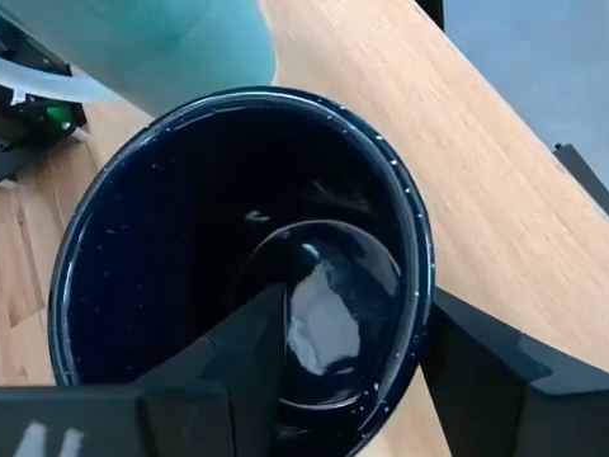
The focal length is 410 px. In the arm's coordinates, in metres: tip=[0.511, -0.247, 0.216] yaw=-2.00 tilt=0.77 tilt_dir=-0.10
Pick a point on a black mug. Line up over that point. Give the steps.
Black mug: pixel (156, 216)
Where the gripper would land: (388, 329)
Gap right in the image ≈ -0.058 m
Gap up in the image ≈ 0.025 m
Image right, in the arm's axes = (cos(yaw), sin(yaw)) = (cos(-2.00), sin(-2.00)) = (-0.416, -0.909)
Image up, in the arm's axes = (-sin(yaw), cos(yaw)) = (0.909, -0.416)
Move = gap right · image right + gap up · image up = -0.058 · (-0.416, -0.909) + 0.025 · (0.909, -0.416) = (0.047, 0.042) m
Goal = tip + move = (0.511, -0.247) + (0.047, 0.042) = (0.558, -0.205) m
Distance to move = √(0.047² + 0.042²) = 0.063 m
Lined up already (within 0.02 m)? 0.063 ≥ 0.02, so no
